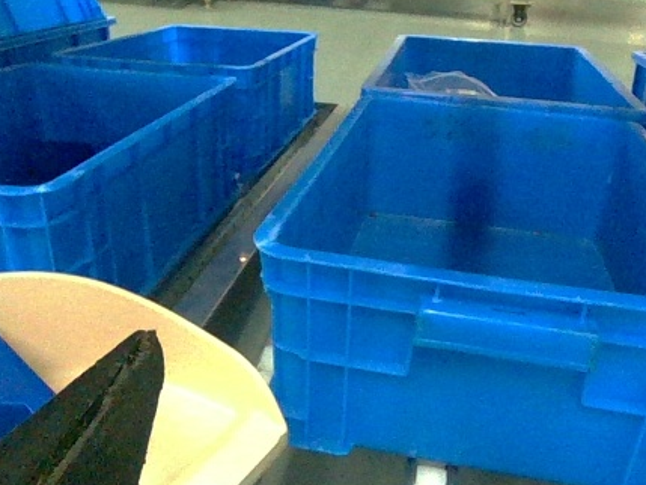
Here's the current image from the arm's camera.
(1) Taking depth into account, what's the distance between point 595,455 and the tray at 179,423? Report lengths in centimetres.
Solution: About 27.3 cm.
(2) Between the open blue crate at 520,234 and the tray at 179,423, which is at greater depth?
Solution: The open blue crate.
(3) Looking at this photo, what's the depth of point 24,473? Report lengths in centimetres.
Solution: About 6.8 cm.
(4) Tell me by how much point 2,54 is farther from the camera than point 595,455. Report lengths in centimetres.
Solution: About 57.0 cm.
